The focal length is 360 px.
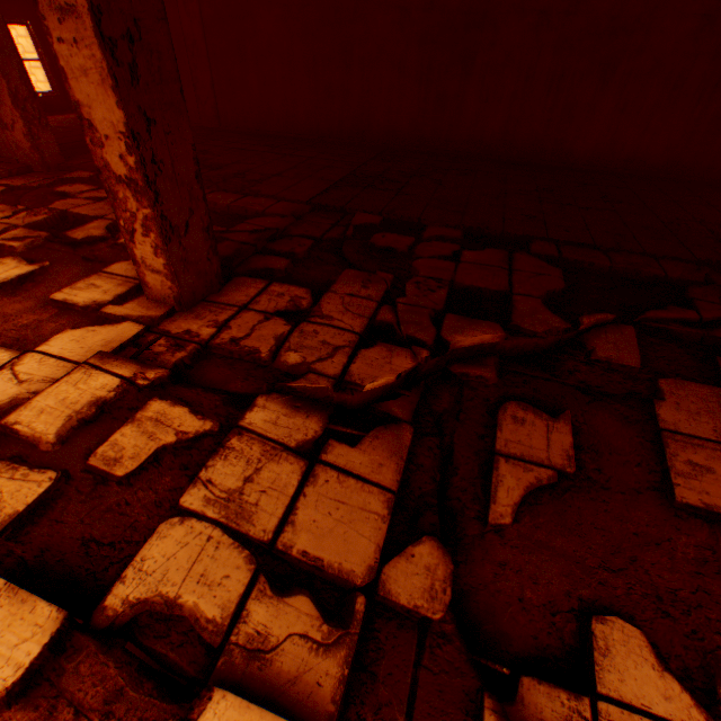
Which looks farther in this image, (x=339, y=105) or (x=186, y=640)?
(x=339, y=105)

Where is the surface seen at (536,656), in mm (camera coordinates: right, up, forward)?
(926, -1553, 1893)

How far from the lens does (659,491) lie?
7.81 feet

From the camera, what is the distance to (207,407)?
240cm

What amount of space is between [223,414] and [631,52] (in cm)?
946

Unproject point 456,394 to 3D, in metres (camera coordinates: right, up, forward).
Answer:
(0.78, -0.28, 2.94)

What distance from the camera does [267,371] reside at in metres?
2.69

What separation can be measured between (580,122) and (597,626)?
9.05 meters

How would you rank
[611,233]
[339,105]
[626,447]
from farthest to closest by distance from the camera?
[339,105], [611,233], [626,447]

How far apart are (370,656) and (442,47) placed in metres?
9.83

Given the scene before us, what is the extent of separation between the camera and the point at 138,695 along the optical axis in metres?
1.36

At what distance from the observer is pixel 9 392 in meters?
2.28

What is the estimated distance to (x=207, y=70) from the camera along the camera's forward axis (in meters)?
9.02

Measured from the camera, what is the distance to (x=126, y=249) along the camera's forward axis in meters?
4.04

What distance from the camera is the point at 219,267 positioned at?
342 centimetres

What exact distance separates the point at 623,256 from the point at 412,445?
12.5 feet

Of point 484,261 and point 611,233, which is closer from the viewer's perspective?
point 484,261

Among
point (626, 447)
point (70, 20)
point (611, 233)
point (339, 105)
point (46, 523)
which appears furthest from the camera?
point (339, 105)

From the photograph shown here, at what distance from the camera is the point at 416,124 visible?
8359mm

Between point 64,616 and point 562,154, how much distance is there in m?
10.1

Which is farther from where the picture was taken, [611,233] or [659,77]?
[659,77]

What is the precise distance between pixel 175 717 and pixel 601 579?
2.20 meters

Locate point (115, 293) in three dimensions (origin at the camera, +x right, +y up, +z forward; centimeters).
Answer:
(-220, 60, 324)
